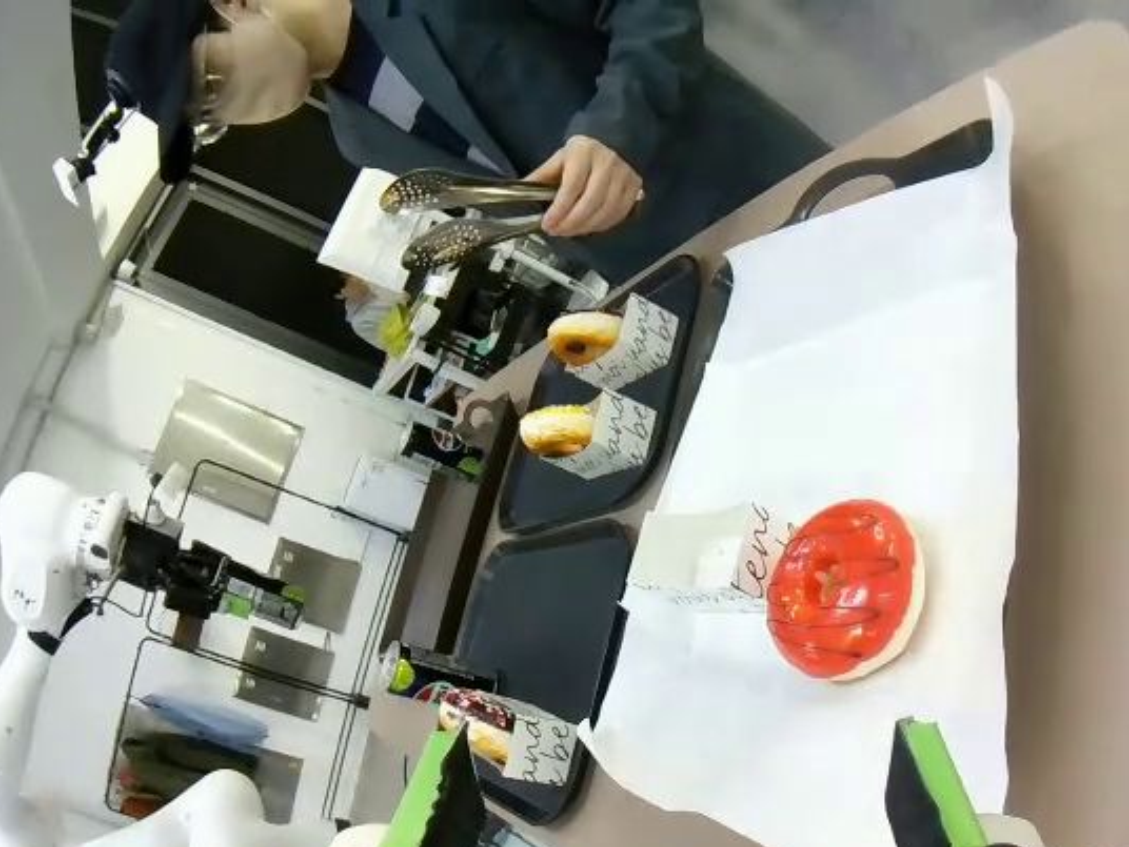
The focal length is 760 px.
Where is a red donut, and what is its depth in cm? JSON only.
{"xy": [845, 586], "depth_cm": 36.2}
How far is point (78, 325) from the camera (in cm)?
315.0
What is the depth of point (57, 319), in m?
2.88
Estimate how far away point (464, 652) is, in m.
0.85
